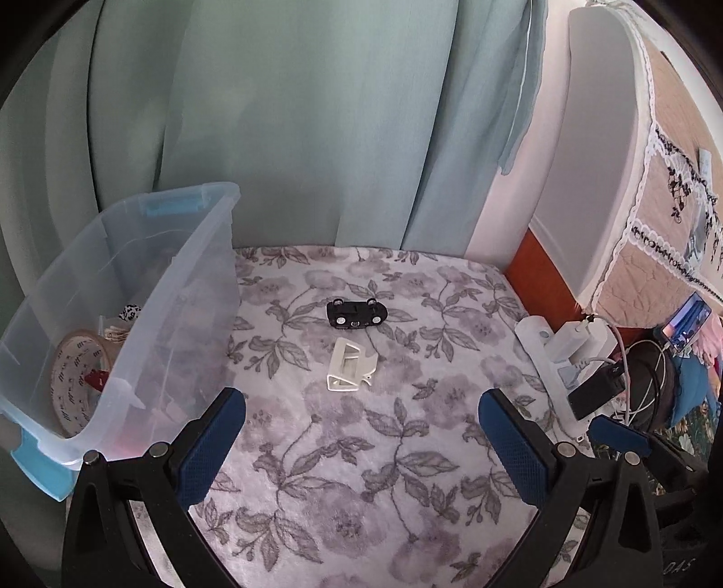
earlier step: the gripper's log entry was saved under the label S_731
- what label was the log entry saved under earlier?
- the log entry was saved under S_731.
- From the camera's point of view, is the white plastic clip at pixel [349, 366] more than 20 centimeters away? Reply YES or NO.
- YES
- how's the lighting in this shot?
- fairly soft and a bit dim
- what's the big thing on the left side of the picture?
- it's a clear plastic storage bin with light blue handles.
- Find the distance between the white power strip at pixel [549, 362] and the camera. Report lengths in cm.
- approx. 28.9 centimeters
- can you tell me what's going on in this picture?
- a gripper with two blue-padded fingers is open over a floral cloth with a couple of small items on it, with a plastic bin to the left, a power strip to the right and a curtain behind.
